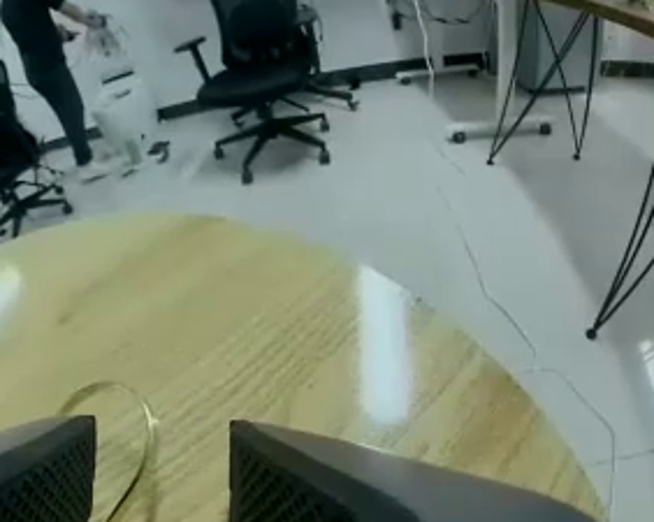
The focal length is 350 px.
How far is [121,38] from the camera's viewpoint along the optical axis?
10.092 ft

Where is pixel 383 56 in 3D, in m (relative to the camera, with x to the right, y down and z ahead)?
(0.762, -2.167, 3.766)

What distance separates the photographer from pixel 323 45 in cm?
361.9

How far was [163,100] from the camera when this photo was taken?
3.770 m

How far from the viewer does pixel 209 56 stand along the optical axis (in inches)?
138.72

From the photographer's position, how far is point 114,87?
3154 mm

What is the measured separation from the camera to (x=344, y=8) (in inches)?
133.33

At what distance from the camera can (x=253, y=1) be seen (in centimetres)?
212.2

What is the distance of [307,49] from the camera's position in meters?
2.392

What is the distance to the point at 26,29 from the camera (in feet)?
6.140
